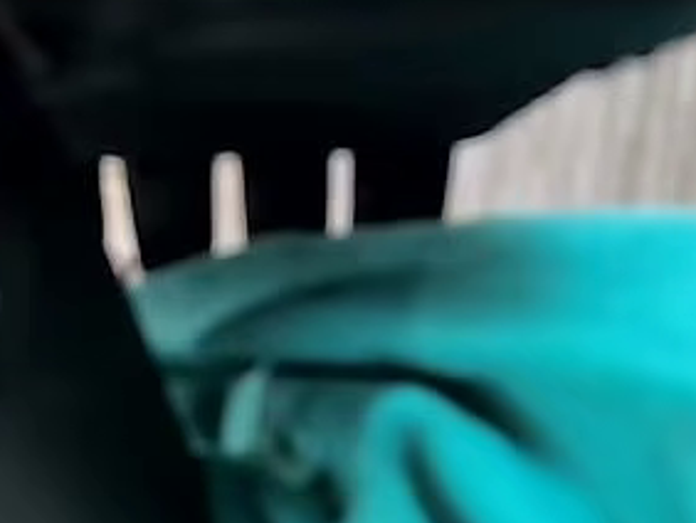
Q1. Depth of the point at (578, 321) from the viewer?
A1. 89 millimetres.

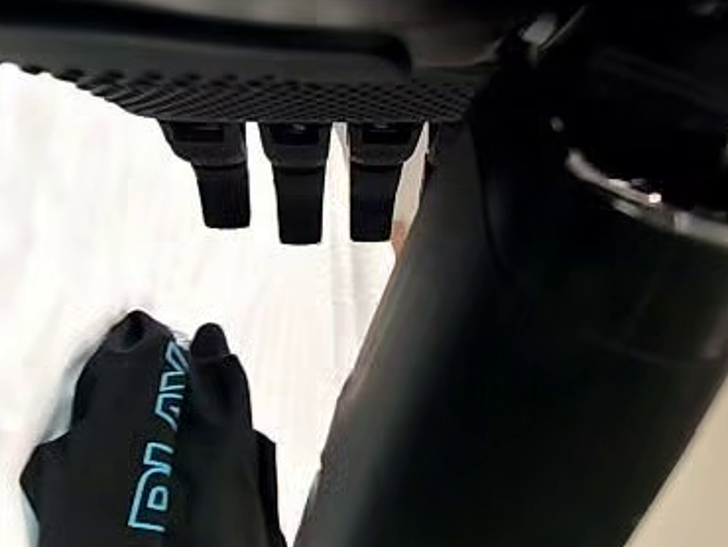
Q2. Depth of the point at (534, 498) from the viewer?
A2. 57 millimetres.

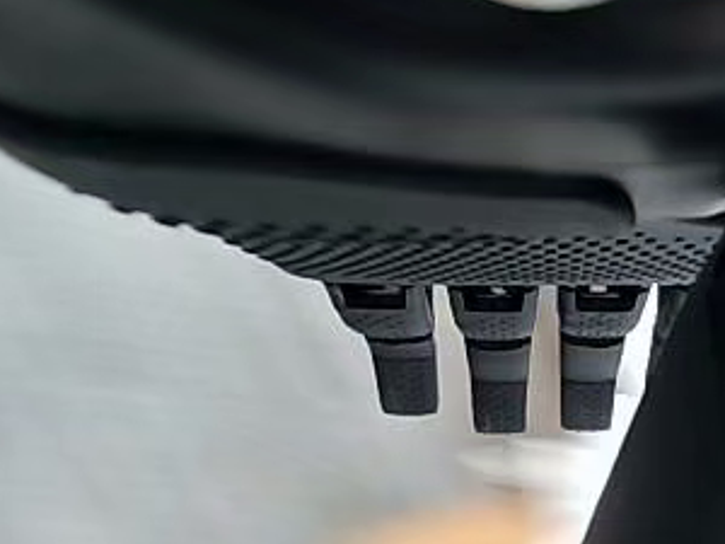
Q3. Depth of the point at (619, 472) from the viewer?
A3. 55 millimetres.

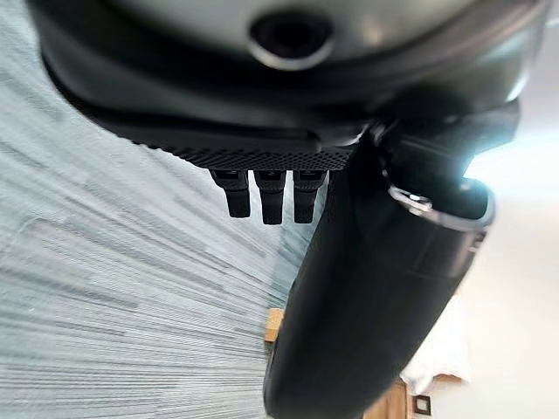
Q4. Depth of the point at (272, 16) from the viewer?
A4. 46 millimetres.

